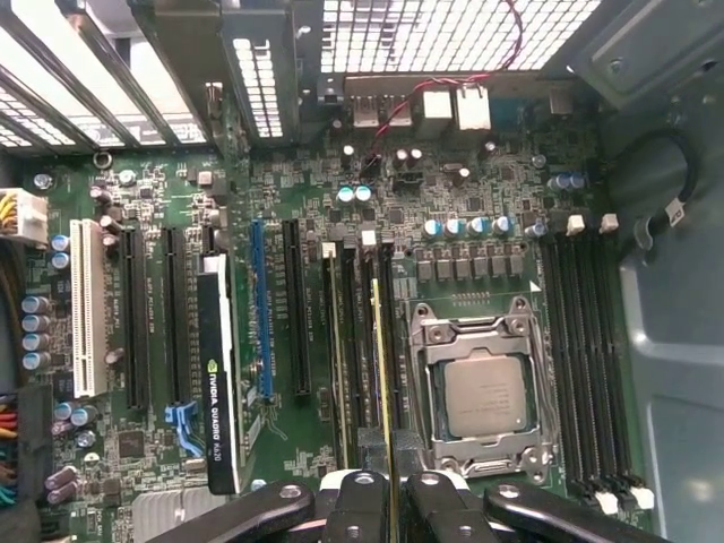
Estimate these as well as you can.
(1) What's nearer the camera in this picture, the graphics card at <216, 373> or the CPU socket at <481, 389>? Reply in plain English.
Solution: The graphics card is in front.
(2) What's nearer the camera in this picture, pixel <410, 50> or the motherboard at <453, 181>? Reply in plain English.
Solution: Pixel <410, 50> is in front.
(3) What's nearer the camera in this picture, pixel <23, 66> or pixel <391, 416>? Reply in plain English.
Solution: Pixel <23, 66> is in front.
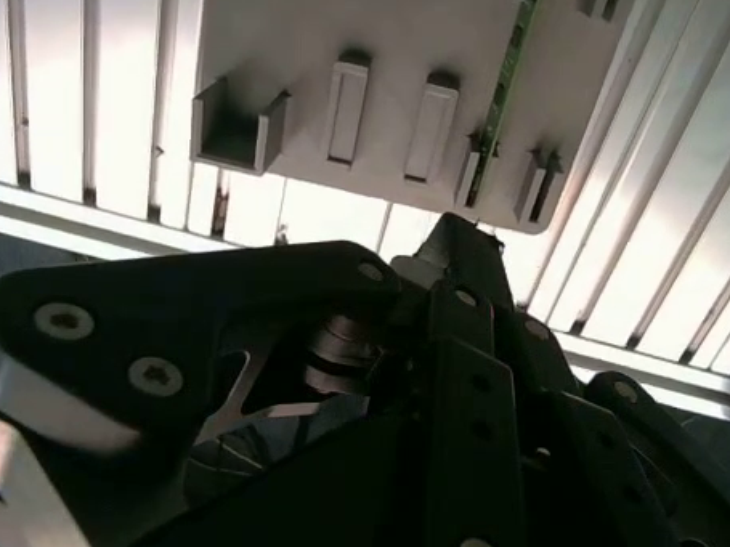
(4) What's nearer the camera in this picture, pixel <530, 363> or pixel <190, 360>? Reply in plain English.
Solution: Pixel <190, 360> is in front.
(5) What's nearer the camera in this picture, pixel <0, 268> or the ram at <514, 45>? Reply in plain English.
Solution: The ram at <514, 45> is in front.
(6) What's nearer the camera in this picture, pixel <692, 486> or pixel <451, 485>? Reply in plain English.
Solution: Pixel <451, 485> is in front.
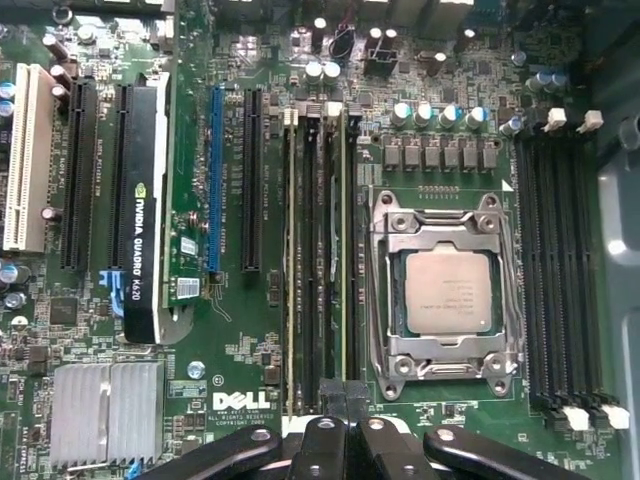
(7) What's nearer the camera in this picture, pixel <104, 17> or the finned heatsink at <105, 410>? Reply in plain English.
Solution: The finned heatsink at <105, 410> is in front.
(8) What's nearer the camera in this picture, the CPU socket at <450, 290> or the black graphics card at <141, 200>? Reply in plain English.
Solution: The black graphics card is in front.
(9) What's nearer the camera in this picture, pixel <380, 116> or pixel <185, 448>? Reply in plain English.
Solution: Pixel <185, 448> is in front.
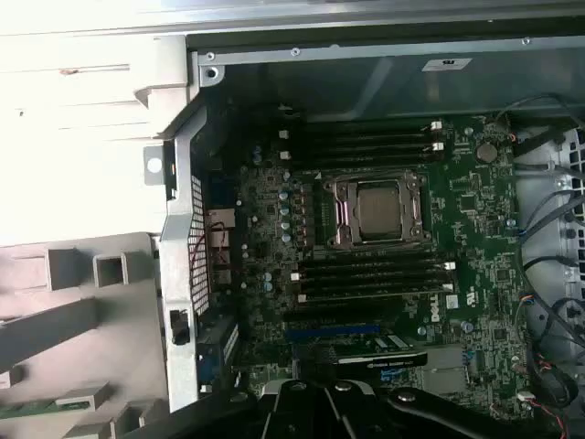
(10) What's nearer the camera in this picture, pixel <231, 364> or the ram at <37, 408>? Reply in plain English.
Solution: Pixel <231, 364> is in front.
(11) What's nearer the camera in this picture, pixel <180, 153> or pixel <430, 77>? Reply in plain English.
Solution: Pixel <180, 153> is in front.
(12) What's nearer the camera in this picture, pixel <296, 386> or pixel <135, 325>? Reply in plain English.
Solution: Pixel <296, 386> is in front.
